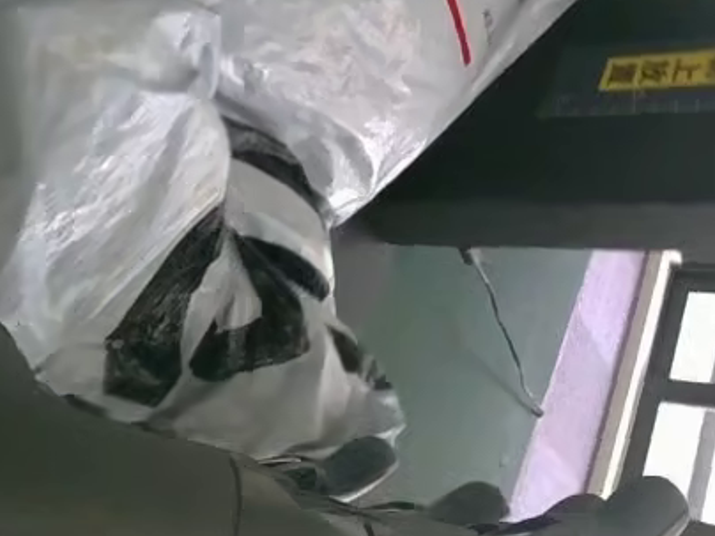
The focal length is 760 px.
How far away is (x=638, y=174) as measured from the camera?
0.933ft

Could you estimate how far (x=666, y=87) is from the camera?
300 millimetres

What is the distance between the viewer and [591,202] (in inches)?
11.40

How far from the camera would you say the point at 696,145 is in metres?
0.277

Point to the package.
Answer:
[230,137]
